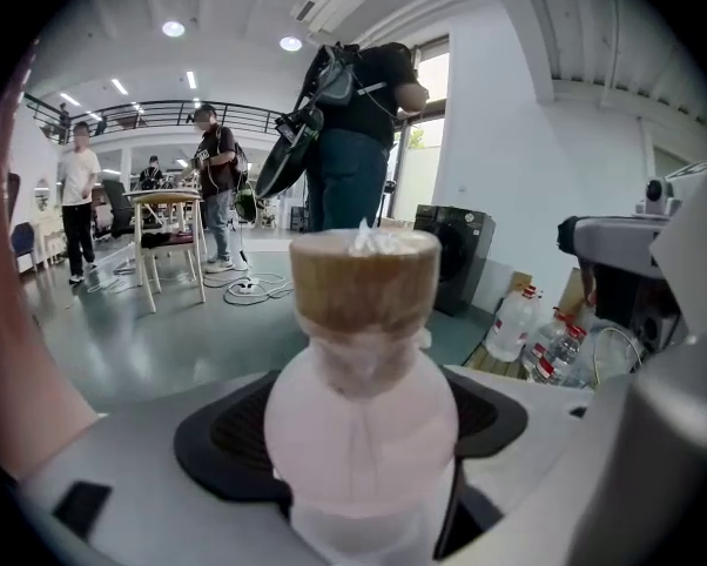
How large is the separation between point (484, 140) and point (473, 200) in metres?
0.756

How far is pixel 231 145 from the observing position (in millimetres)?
1077

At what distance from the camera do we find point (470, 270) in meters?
1.204

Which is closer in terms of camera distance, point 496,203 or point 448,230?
point 448,230

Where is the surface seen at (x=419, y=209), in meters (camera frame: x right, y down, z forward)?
(0.583, -0.651, 1.432)

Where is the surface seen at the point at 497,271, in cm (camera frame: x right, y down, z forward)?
(137.7, -10.9, 140.4)

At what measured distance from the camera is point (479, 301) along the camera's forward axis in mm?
1570

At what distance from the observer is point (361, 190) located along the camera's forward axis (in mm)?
690

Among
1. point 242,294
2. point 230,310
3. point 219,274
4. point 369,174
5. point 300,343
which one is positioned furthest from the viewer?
point 219,274

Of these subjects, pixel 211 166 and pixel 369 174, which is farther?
pixel 211 166

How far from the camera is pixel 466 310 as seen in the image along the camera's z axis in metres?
1.541

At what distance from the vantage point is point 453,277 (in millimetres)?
1307

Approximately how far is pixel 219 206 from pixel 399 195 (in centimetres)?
275.4

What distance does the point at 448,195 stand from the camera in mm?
1905

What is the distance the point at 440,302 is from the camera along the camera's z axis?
1429 mm

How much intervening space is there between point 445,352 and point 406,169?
3017 millimetres

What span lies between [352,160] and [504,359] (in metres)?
1.520

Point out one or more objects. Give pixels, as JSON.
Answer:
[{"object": "bottle", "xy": [364, 412]}]
